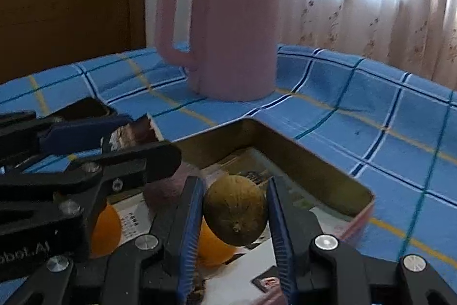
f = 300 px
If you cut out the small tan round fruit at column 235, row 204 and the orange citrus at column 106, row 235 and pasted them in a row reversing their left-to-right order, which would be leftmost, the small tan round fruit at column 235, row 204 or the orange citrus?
the small tan round fruit
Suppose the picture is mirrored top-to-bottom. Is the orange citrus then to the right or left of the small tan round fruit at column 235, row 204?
left
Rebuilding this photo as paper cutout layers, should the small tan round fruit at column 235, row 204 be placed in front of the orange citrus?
yes
